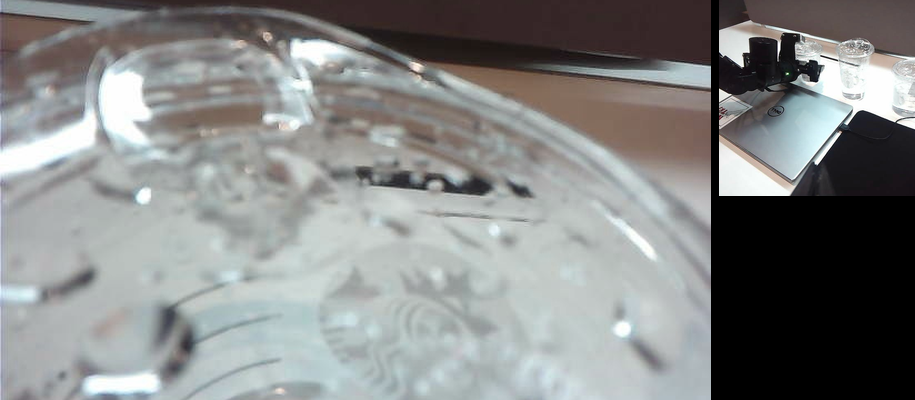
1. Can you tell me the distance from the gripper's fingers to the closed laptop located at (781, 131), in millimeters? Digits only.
340
